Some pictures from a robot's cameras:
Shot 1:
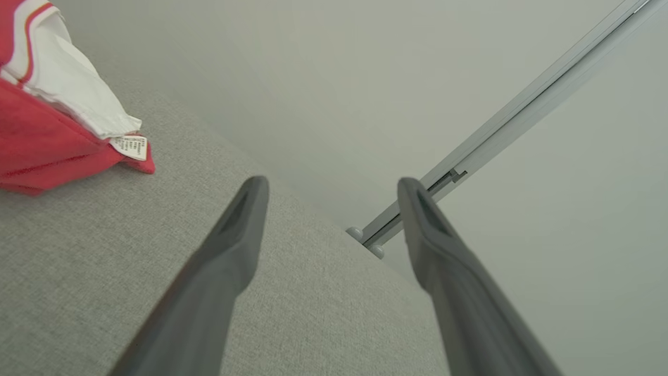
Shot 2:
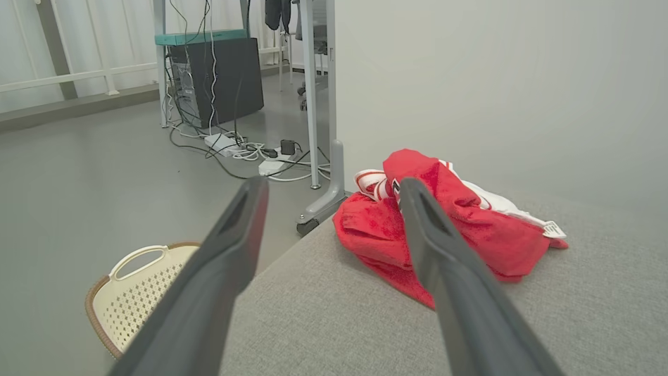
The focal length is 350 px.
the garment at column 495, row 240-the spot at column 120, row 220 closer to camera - The garment at column 495, row 240
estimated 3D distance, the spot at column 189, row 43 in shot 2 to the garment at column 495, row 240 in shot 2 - 68.6 in
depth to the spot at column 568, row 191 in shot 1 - 27.8 in
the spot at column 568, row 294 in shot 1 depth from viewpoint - 32.4 in
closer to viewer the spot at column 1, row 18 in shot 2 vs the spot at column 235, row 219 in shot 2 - The spot at column 235, row 219 in shot 2
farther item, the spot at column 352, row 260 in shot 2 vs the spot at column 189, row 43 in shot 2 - The spot at column 189, row 43 in shot 2
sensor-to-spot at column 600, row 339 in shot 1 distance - 34.4 in
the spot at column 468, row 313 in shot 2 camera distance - 2.5 in
